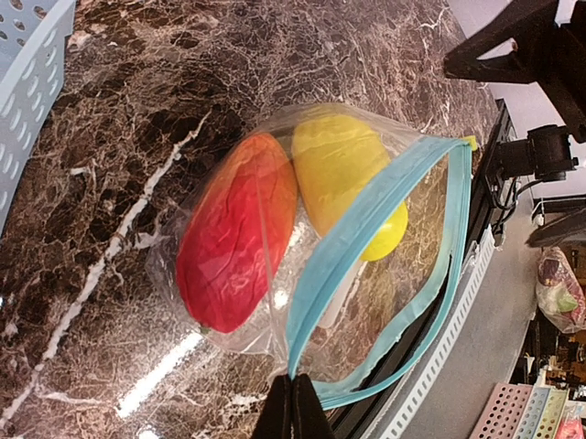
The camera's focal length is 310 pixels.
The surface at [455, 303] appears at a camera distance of 34.2 cm.
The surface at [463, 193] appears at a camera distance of 14.0 cm.
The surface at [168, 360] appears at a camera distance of 16.3 cm.
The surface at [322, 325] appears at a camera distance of 22.4 cm.
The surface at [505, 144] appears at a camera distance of 43.6 cm.
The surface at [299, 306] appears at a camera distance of 8.8 cm.
